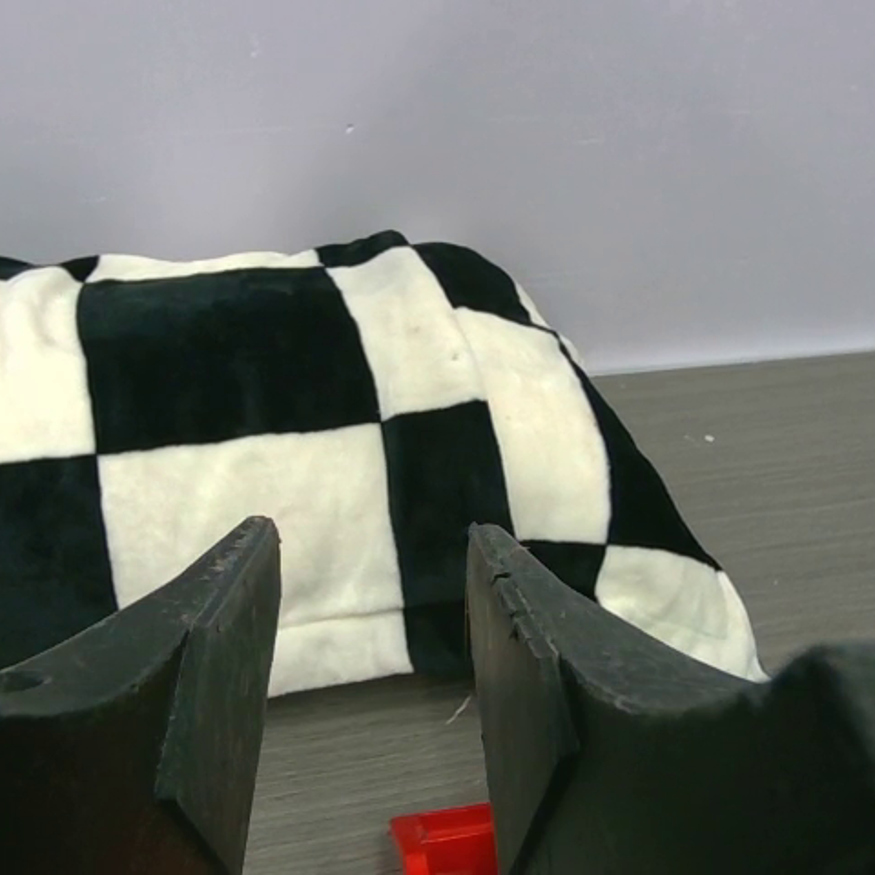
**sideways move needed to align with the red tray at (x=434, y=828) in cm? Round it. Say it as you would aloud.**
right three centimetres

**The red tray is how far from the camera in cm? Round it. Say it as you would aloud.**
thirty-eight centimetres

